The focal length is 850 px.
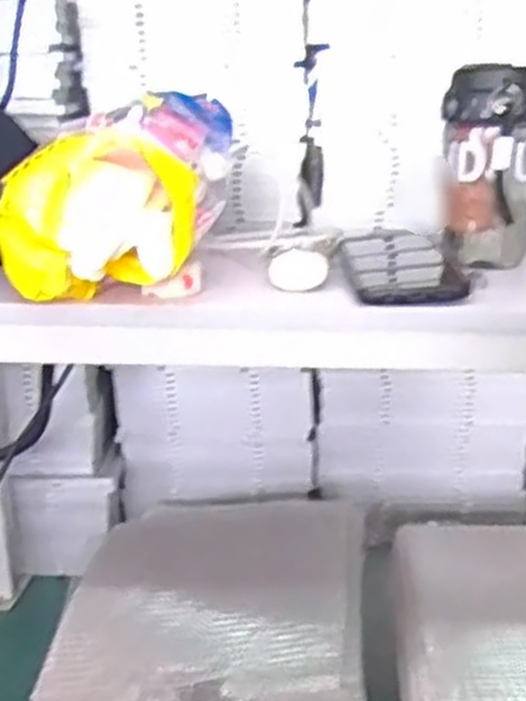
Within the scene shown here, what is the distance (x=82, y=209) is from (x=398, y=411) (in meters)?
0.632

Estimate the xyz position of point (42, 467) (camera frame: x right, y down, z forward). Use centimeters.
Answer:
(-27.4, 14.5, 104.7)

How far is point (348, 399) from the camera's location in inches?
43.34

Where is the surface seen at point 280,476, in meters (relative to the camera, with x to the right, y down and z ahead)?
(0.024, 0.168, 1.129)

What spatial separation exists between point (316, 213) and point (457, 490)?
0.421m

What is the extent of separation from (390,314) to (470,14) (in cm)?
46.5

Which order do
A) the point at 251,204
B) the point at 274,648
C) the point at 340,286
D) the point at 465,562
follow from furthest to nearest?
the point at 251,204, the point at 465,562, the point at 274,648, the point at 340,286

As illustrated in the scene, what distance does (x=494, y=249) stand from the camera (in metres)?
0.739

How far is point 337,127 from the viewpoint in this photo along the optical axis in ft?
3.284

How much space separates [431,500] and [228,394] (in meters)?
0.319

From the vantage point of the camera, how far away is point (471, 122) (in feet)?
2.227

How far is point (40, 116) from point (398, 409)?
1.834ft

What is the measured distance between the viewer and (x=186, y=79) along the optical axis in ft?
3.233

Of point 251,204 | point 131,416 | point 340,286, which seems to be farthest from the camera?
point 131,416

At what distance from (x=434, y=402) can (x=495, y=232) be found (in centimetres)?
41.0

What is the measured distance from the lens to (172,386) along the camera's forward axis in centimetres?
108.4

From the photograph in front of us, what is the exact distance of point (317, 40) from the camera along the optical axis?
0.966 meters

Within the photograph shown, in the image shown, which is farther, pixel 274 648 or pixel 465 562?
pixel 465 562

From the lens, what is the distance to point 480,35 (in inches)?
37.80

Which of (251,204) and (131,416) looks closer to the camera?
(251,204)

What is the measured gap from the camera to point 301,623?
2.464 ft

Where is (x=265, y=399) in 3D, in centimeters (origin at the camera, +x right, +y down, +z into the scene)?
(0.3, 6.4, 108.8)

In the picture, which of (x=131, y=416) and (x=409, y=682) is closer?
(x=409, y=682)
